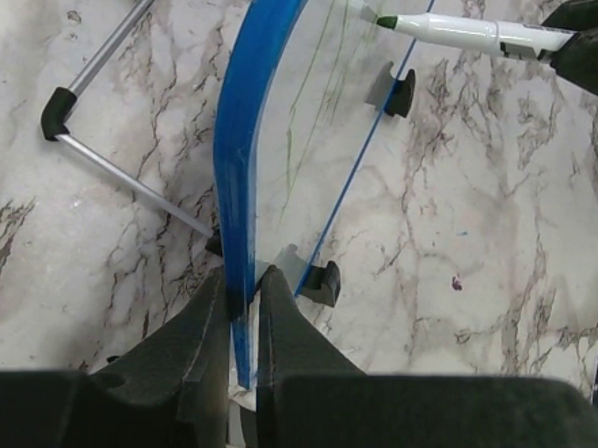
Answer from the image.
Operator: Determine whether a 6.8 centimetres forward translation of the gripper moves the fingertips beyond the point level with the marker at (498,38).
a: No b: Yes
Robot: b
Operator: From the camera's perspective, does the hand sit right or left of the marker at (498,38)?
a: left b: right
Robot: a
